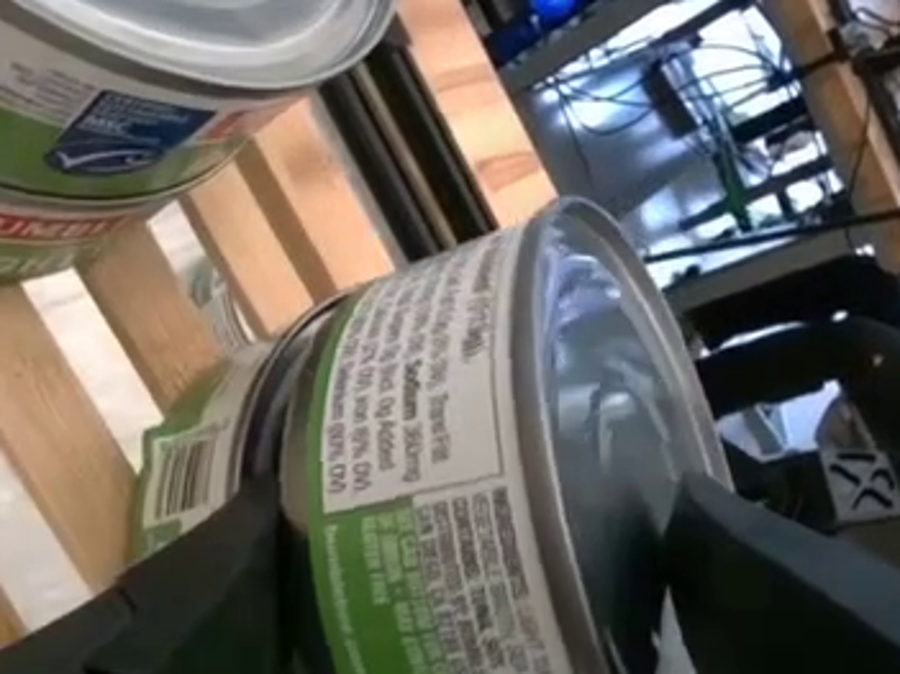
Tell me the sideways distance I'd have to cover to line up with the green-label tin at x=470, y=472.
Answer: I'd say 0.3 cm left.
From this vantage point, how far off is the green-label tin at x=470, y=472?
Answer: Approximately 8.3 cm.
